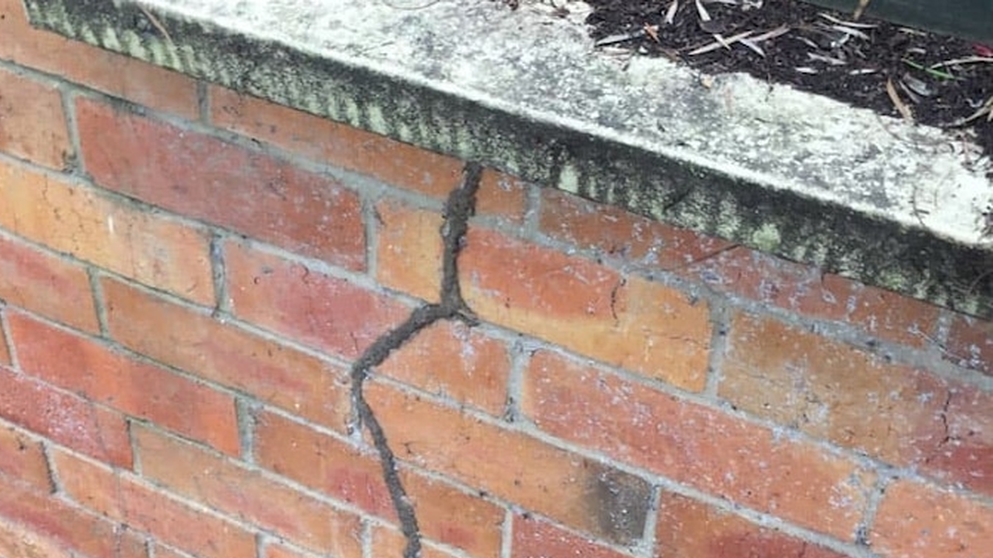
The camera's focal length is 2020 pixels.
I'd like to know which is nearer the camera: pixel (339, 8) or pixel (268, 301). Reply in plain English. Going with pixel (339, 8).
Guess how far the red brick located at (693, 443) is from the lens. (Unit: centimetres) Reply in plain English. 122.2 centimeters from the camera.
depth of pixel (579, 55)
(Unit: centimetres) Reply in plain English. The camera is 110.2 centimeters from pixel (579, 55).
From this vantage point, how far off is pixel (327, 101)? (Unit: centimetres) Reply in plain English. Approximately 113.3 centimeters.
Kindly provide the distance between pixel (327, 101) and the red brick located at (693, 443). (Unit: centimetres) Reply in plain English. About 30.5 centimeters, straight-line.
